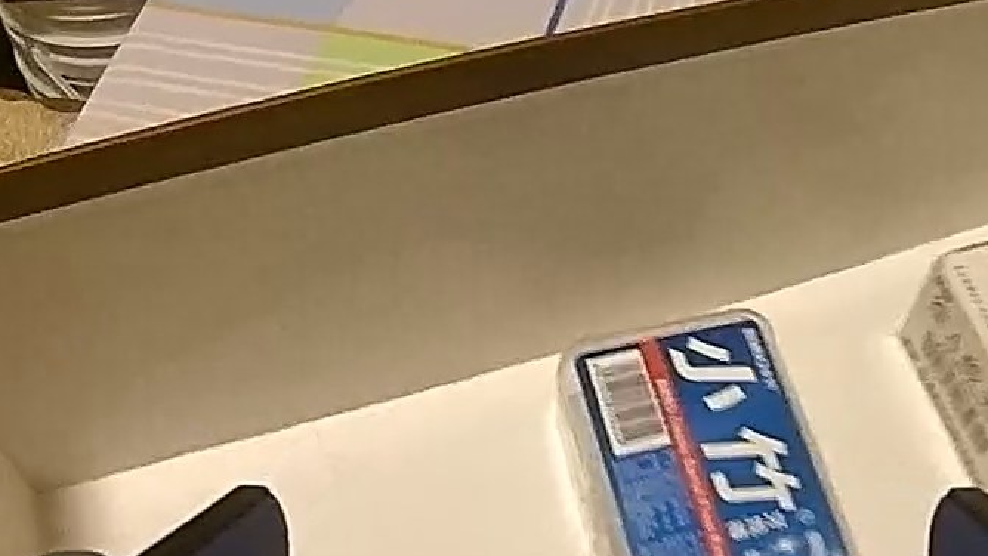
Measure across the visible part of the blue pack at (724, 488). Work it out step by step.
True size ≈ 5.5 cm
Opposite edges: (590, 527), (819, 462)
Size in the image = √((819 − 590)² + (527 − 462)²) = 238 px
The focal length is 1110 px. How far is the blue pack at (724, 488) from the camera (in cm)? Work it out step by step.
Distance = focal length × true size ÷ size in the image = 1110 × 5.5 ÷ 238 = 25.7 cm
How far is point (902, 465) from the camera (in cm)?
28.6
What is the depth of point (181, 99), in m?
0.351
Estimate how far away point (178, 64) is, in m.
0.360
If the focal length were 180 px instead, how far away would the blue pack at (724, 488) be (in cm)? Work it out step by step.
Distance = focal length × true size ÷ size in the image = 180 × 5.5 ÷ 238 = 4.2 cm
